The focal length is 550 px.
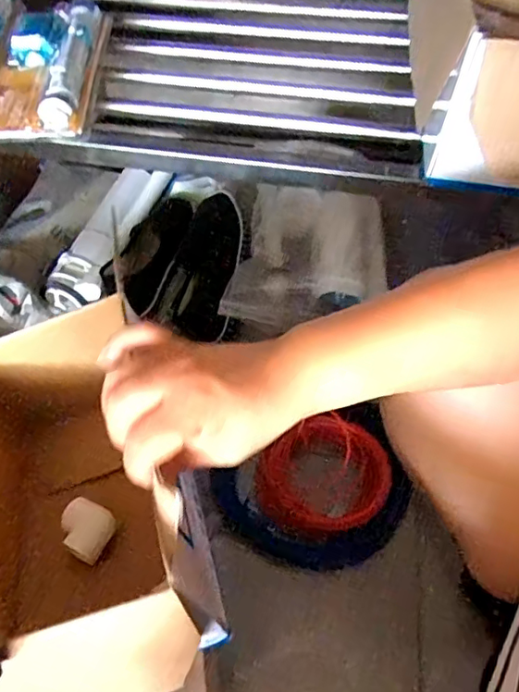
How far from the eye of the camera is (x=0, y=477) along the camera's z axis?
0.52 metres

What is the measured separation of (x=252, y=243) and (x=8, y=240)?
0.39 metres

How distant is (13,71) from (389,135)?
1.440ft

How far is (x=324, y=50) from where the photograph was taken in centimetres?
75.9

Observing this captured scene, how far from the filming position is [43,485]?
548 millimetres

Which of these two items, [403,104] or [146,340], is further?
[403,104]

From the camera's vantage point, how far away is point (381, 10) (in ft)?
2.73

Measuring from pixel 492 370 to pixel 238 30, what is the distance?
660mm

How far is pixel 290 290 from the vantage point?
29.96 inches

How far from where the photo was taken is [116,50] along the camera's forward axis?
73.5 cm

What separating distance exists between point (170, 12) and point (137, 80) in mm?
179

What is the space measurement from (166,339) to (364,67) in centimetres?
56.8

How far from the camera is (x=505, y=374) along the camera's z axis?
0.36 meters

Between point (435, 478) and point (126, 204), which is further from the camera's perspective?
point (126, 204)

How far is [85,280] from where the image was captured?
0.85 metres

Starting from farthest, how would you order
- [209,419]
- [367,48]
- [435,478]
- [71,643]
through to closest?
[367,48] > [435,478] > [71,643] > [209,419]

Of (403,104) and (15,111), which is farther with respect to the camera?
(403,104)

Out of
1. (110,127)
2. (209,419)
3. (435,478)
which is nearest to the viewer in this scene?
(209,419)

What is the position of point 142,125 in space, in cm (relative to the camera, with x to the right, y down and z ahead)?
(-14.3, -26.5, 66.4)

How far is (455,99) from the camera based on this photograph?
1.643 feet

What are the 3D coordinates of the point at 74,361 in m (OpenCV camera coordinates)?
(-0.205, 0.018, 0.602)

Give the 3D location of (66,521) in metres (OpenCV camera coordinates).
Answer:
(-0.188, 0.171, 0.527)

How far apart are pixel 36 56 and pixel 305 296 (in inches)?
17.13
